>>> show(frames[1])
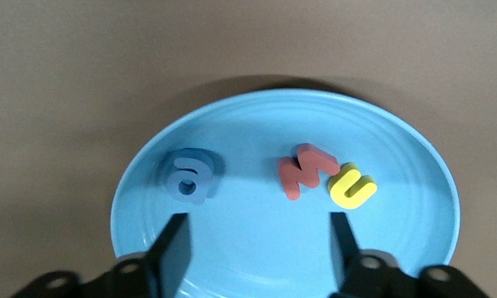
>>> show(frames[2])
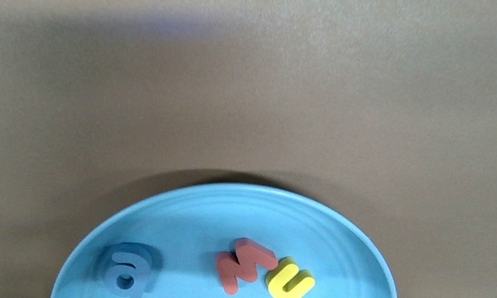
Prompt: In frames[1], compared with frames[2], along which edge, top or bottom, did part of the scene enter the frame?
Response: bottom

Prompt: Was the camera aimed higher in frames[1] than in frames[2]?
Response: no

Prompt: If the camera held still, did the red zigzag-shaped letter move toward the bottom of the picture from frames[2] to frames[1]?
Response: no

